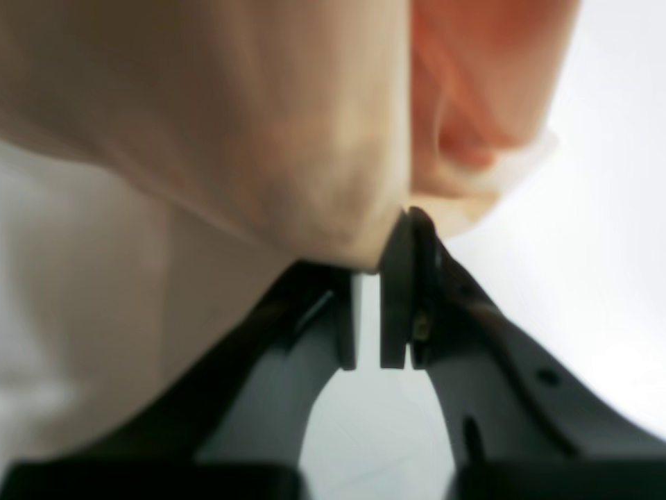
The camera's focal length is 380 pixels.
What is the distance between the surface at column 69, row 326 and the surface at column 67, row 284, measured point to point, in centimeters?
2.3 cm
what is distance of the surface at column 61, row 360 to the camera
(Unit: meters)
0.194 m
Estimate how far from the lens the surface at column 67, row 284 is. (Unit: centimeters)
21.1 cm
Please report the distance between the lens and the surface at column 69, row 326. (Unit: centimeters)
20.1 cm
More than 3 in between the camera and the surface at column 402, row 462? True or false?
true
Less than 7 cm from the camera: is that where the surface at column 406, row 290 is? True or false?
false
